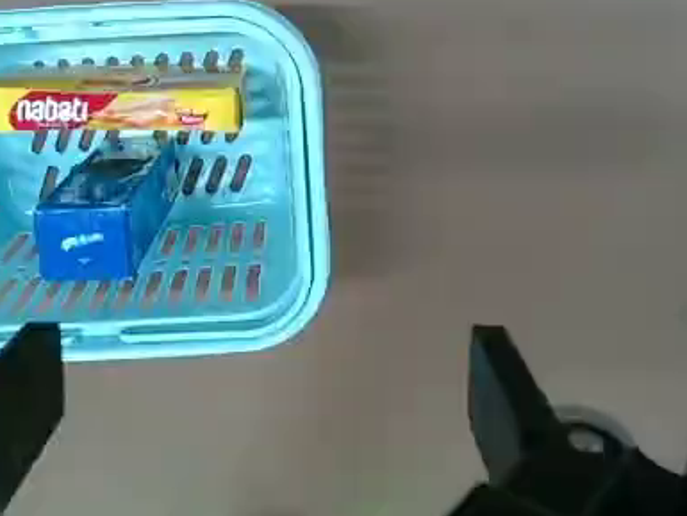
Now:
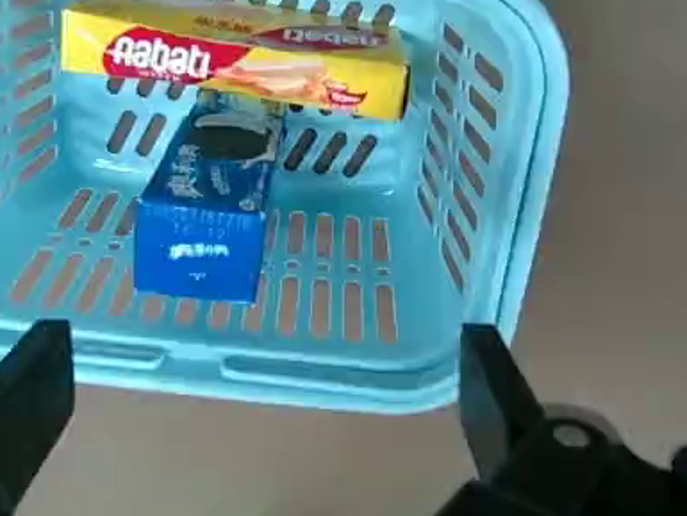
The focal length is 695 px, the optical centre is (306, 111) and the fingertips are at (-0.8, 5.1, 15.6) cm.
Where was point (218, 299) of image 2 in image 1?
[108, 280]
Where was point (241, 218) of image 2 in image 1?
[109, 210]
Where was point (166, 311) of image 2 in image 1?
[80, 303]
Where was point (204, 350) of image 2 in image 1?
[109, 327]
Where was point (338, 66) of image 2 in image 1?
[183, 96]
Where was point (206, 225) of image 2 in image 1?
[85, 221]
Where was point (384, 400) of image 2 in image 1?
[244, 338]
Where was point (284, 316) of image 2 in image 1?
[173, 294]
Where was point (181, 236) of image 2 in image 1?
[68, 232]
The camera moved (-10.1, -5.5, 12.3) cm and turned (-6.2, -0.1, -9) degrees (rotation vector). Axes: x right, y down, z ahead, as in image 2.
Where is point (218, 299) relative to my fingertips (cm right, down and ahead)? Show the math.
Match in image 1: (108, 280)
Lens distortion: small
With the camera's turn undone = (108, 280) rotated by (6.2, 0.1, 9) degrees = (95, 170)
Disparity in y = 170 - 299 = -129 px
Pixels from centre = 170 - 111 = 59 px
Depth = (focal length * move down - pixels from centre * move ahead) / disparity = (695 * (-5.5) - 59 * 12.3) / (-129) = (-3822.5 - 725.7) / (-129) = -4548.2 / (-129) = 35.3 cm
Right of the camera = (x - centre x) * depth / focal length = (218 - 306) * 35.3 / 695 = -4.5 cm
Down from the camera = (y - centre y) * depth / focal length = (299 - 111) * 35.3 / 695 = 9.5 cm
Offset = (right, down, depth) - fingertips = (-4.5, 9.5, 35.3) - (-0.8, 5.1, 15.6) = (-3.7, 4.4, 19.7) cm
Between the fingers? no
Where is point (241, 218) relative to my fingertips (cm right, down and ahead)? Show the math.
Match in image 1: (109, 210)
Lens distortion: small
With the camera's turn undone = (109, 210) rotated by (6.2, 0.1, 9) degrees = (105, 103)
Disparity in x = 105 - 241 = -136 px
Pixels from centre = 105 - 306 = -201 px
Depth = (focal length * move right - pixels from centre * move ahead) / disparity = (695 * (-10.1) - (-201) * 12.3) / (-136) = (-7019.5 - (-2472.3)) / (-136) = -4547.2 / (-136) = 33.4 cm
Right of the camera = (x - centre x) * depth / focal length = (241 - 306) * 33.4 / 695 = -3.1 cm
Down from the camera = (y - centre y) * depth / focal length = (218 - 111) * 33.4 / 695 = 5.1 cm
Offset = (right, down, depth) - fingertips = (-3.1, 5.1, 33.4) - (-0.8, 5.1, 15.6) = (-2.3, 0.0, 17.8) cm
Between the fingers? no
